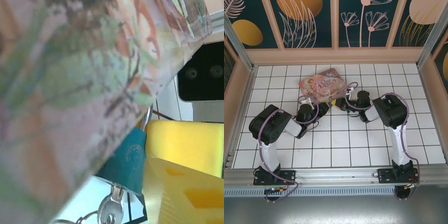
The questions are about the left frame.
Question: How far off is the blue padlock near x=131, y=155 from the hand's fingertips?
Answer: Roughly 2.1 cm.

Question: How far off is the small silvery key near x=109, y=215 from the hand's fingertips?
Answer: Roughly 10.5 cm.

